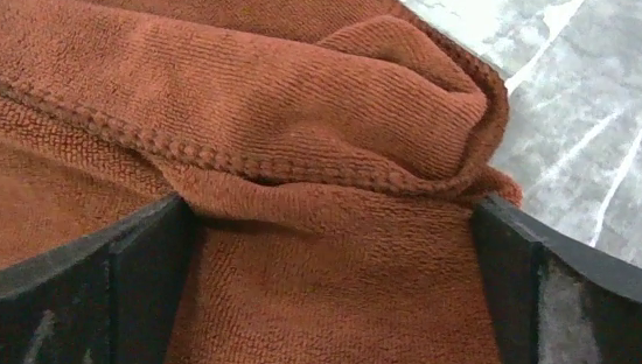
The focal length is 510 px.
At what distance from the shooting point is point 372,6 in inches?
6.90

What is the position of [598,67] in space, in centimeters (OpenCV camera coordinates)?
(10.1, -4.2, 17.5)

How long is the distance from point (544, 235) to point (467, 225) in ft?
0.121

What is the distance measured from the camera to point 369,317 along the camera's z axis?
13.9 centimetres

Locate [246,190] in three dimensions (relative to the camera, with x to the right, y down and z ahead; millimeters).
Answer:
(-19, 2, 134)

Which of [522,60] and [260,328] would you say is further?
[522,60]

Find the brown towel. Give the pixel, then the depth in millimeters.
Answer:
(201, 89), 137 millimeters

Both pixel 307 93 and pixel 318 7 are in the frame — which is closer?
pixel 307 93

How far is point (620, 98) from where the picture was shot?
0.571 ft

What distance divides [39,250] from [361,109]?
9.9 cm

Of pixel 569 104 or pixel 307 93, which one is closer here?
pixel 307 93

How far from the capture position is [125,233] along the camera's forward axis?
11.3cm

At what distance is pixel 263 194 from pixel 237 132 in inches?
0.69

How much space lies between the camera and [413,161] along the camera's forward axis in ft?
0.455

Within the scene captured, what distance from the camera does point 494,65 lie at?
0.175 metres

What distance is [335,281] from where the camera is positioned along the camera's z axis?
0.457 ft

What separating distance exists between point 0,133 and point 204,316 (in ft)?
0.247

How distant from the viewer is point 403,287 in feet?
0.455
